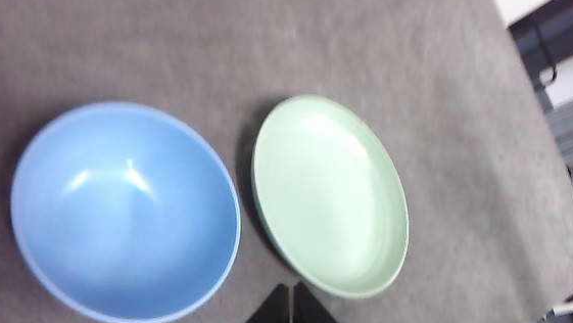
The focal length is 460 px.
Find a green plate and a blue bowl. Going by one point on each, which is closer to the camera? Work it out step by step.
Green plate: pixel (326, 180), depth ≈ 46.6 cm
Blue bowl: pixel (126, 220), depth ≈ 32.2 cm
Comparison: 32.2 < 46.6
Closer to the camera: blue bowl
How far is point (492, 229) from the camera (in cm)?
66.5
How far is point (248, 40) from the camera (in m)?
0.472
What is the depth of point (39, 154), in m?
0.265
